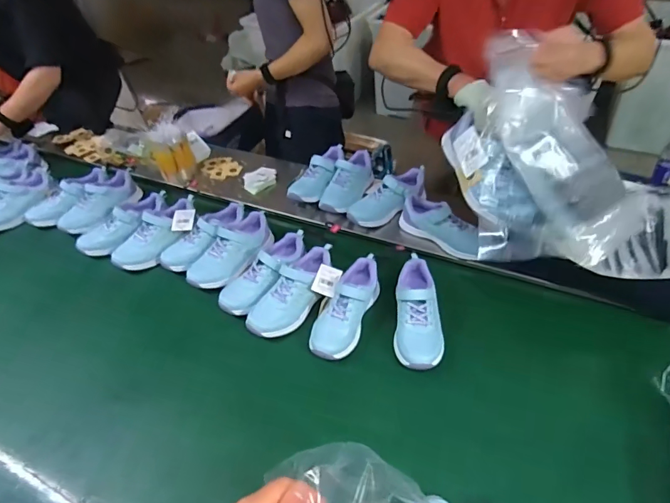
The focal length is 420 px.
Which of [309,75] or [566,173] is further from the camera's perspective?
[309,75]

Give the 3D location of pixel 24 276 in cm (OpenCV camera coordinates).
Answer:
(-75.5, 6.0, 102.2)

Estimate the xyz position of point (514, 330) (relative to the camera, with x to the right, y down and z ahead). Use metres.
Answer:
(0.356, 0.156, 0.831)

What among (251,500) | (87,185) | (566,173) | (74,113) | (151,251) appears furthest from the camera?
(74,113)

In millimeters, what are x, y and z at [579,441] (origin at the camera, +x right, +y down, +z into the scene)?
(393, 306, 675)

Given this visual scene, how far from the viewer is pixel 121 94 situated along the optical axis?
153.3 cm

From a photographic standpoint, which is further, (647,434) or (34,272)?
(34,272)

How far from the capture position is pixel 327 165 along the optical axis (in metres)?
1.123

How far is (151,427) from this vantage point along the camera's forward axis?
0.723 m

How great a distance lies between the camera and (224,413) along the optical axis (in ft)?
2.522

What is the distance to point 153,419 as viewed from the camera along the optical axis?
0.730 meters

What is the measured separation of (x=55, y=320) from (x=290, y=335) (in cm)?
49.3

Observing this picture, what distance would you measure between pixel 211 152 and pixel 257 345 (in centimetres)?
74.7

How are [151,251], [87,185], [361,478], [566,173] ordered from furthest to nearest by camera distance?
[87,185]
[151,251]
[566,173]
[361,478]

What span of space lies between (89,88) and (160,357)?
1440mm

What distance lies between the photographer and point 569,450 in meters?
0.678

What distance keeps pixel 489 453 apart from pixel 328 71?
1088 mm

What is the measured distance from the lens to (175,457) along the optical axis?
71.0cm

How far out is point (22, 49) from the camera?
1.242 meters

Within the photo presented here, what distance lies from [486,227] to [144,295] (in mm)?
724

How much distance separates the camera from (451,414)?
0.785 meters

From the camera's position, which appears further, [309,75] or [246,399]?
[309,75]

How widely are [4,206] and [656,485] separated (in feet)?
5.044
